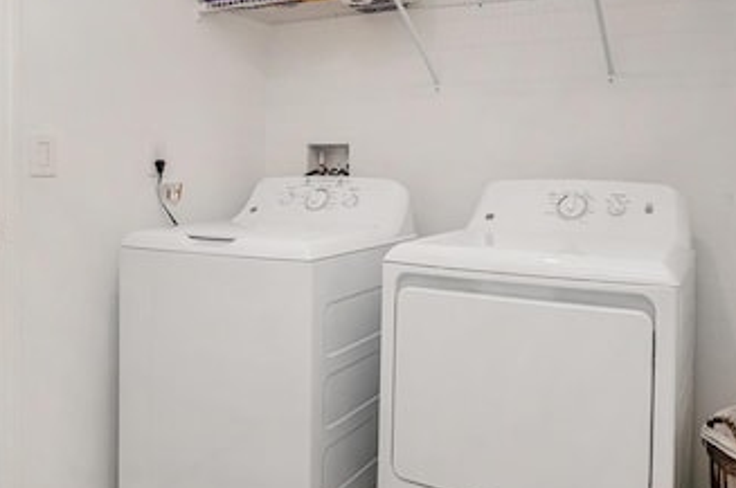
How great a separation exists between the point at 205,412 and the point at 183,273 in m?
0.40

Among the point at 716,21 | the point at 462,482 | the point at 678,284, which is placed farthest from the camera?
the point at 716,21

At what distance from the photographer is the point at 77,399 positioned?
2157 millimetres

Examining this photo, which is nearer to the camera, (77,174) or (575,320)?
(575,320)

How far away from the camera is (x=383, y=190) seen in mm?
2304

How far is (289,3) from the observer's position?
2.37 metres

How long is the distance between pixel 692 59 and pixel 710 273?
0.68 m

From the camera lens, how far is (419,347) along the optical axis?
1.66m

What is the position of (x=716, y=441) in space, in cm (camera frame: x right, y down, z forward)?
(79, 44, 148)

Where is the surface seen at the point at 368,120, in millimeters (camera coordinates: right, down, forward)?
(7, -501, 2570)

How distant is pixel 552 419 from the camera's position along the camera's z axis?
150cm

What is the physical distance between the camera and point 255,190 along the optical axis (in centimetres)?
258

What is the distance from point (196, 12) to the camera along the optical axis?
2443 millimetres

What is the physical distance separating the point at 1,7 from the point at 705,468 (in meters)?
2.54

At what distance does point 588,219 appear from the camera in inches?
77.4

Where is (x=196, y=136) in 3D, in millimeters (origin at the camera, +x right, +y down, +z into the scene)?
(-642, -419, 2495)

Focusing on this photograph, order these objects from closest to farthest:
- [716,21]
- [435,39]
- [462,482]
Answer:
1. [462,482]
2. [716,21]
3. [435,39]

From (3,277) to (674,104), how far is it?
2.08 m

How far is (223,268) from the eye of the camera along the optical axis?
1878 mm

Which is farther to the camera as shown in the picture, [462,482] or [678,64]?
[678,64]

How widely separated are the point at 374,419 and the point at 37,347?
103 cm

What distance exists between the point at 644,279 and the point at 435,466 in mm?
696

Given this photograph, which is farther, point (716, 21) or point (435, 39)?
point (435, 39)
